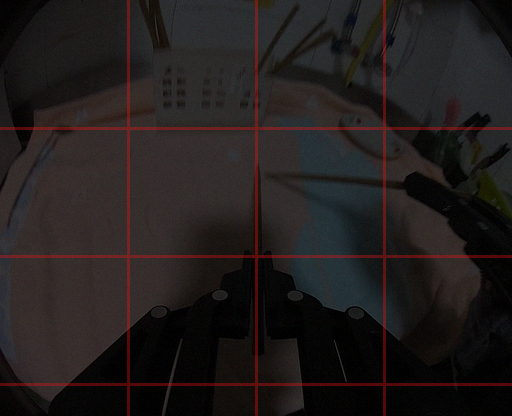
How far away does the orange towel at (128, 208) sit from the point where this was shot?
About 18.9 centimetres.

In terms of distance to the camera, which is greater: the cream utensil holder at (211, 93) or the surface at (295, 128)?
That's the surface at (295, 128).

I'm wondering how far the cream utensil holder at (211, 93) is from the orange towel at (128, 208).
20.0 centimetres

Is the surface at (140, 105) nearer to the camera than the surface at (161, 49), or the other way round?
Closer: the surface at (161, 49)

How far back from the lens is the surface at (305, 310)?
The depth is 7.0 centimetres.

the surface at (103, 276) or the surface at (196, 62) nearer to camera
The surface at (103, 276) is closer.

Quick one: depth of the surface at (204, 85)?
24.1 centimetres, roughly.

